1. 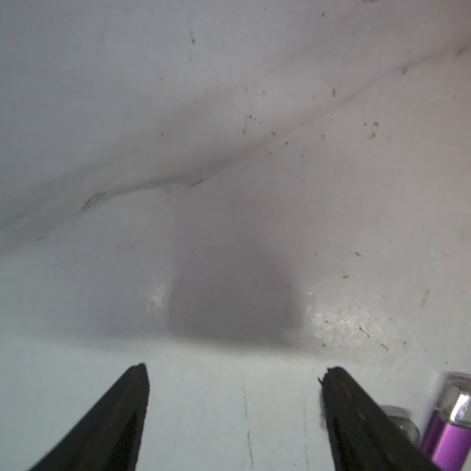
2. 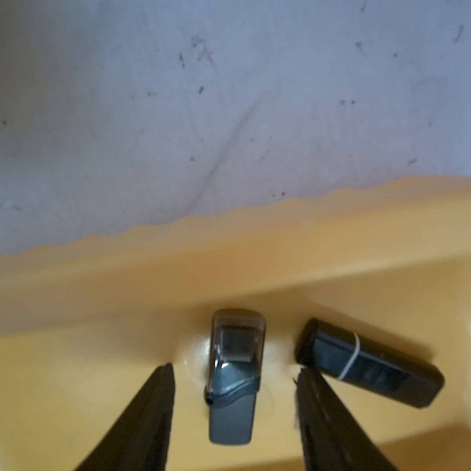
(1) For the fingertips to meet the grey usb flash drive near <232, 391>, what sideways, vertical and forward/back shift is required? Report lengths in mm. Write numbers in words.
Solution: three millimetres left, five millimetres down, zero millimetres forward
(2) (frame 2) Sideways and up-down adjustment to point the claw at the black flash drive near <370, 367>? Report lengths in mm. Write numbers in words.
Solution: forty-seven millimetres right, five millimetres up
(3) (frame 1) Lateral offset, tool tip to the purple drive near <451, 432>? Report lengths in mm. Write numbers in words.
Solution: ninety-four millimetres right
